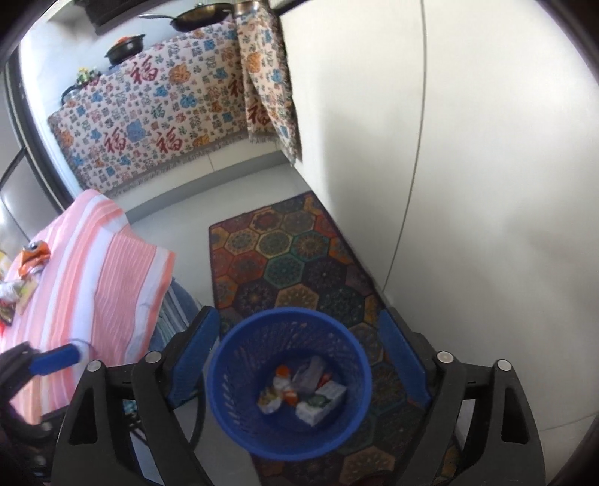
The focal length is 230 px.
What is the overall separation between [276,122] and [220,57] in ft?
1.291

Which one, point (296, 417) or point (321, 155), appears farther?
point (321, 155)

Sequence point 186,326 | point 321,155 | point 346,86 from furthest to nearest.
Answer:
point 321,155, point 186,326, point 346,86

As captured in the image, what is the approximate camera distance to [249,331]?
1.221 ft

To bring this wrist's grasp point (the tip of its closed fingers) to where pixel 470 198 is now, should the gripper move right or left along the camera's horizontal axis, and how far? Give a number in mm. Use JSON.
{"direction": "right", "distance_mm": 190}

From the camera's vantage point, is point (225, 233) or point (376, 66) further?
point (225, 233)

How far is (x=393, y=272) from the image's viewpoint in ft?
1.463

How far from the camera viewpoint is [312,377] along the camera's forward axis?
43.9cm

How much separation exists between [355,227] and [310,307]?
10.06 inches

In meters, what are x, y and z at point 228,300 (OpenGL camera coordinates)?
(-0.214, -0.163, -0.681)

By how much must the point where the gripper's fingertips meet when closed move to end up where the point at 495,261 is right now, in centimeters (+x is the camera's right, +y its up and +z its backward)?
(21.8, 2.1, -5.6)

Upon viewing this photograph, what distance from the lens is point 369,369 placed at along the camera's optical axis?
0.936 feet

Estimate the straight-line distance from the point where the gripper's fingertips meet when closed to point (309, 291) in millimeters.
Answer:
549

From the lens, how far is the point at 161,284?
1.059 ft

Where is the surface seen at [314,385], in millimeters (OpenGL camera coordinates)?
(38, -299, -433)

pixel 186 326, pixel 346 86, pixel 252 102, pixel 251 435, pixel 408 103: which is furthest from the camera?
pixel 252 102

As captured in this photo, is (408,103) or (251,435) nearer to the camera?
(408,103)

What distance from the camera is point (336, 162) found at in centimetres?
53.0

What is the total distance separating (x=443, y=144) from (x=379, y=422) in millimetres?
567

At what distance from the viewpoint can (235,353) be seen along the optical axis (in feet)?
1.195

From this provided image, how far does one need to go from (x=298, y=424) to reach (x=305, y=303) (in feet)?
1.118

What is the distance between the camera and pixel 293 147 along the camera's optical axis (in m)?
0.746

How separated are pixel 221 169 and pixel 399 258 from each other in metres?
0.942

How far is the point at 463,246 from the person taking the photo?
0.761 feet

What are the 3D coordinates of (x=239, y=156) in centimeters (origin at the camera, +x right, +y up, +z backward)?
(-27.9, 44.0, -103.0)

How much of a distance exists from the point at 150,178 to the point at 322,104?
0.875m

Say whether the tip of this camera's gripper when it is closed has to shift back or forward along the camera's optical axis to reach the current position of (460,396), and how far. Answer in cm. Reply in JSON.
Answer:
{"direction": "back", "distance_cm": 8.3}
